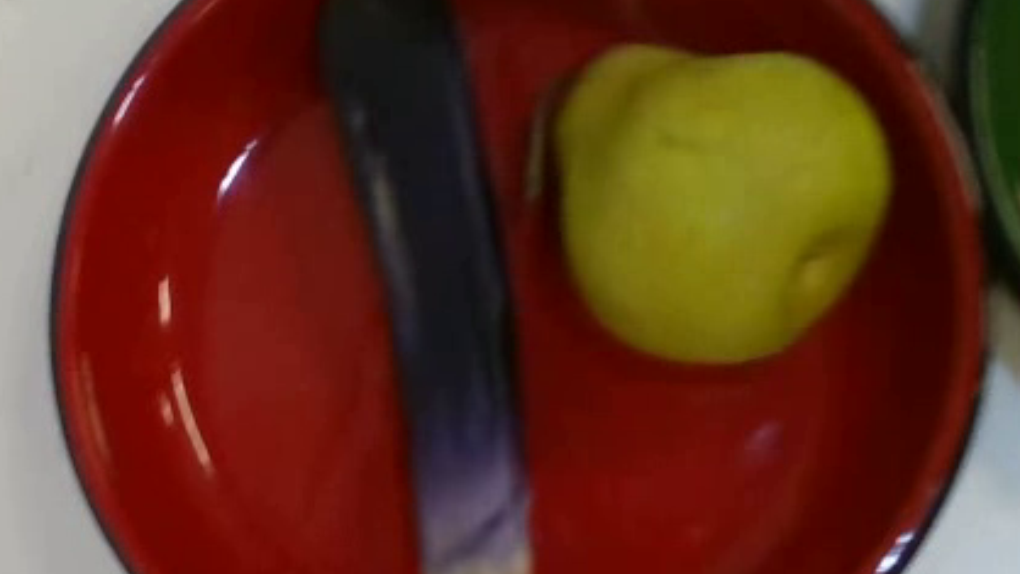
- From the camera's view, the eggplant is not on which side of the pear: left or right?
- right
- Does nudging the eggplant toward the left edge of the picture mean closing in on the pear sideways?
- no
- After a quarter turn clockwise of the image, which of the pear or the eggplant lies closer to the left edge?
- the eggplant
